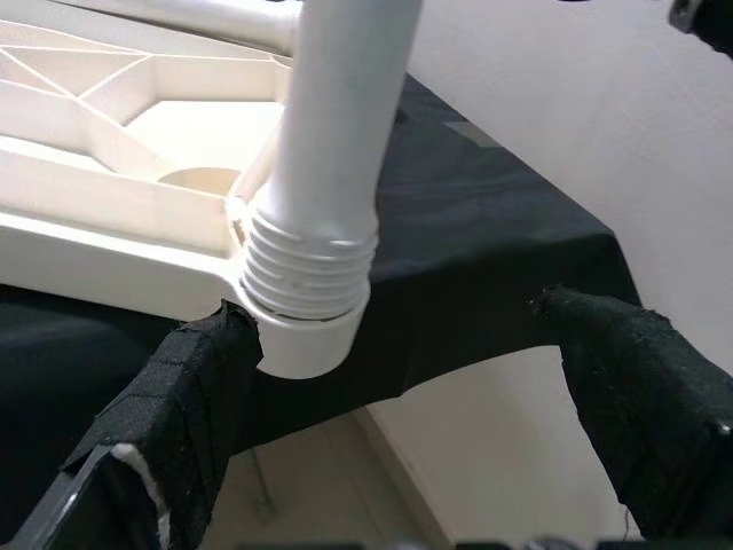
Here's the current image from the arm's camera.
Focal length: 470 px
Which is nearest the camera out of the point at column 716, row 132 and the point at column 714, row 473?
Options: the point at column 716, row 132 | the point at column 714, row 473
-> the point at column 714, row 473
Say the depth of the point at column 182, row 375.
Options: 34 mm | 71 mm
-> 71 mm
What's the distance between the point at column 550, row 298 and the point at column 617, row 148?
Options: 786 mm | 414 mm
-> 414 mm
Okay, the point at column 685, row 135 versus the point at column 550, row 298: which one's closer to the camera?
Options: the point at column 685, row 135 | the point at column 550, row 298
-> the point at column 550, row 298
